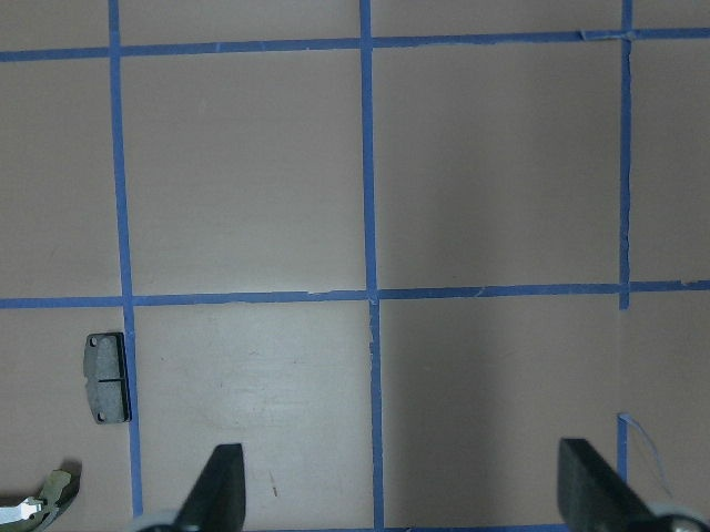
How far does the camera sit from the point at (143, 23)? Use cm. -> about 48.9 centimetres
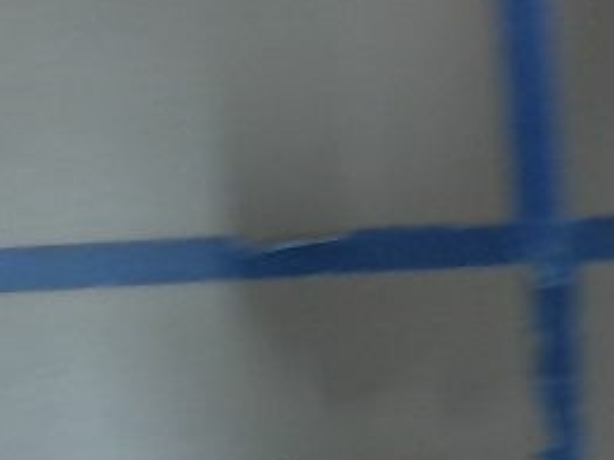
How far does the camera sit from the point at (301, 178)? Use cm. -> about 23.3 centimetres
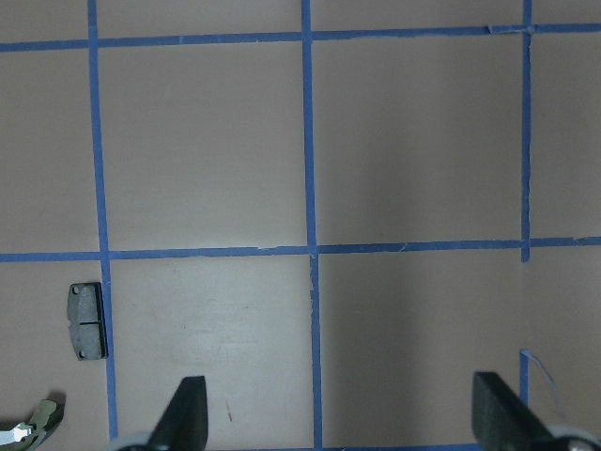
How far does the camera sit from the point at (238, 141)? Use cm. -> about 49.4 centimetres
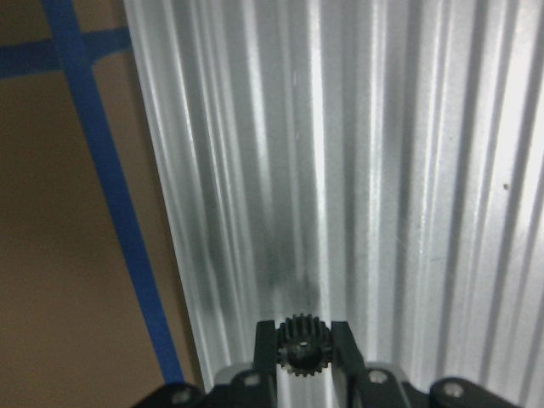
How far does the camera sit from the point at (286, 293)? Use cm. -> about 16.7 centimetres
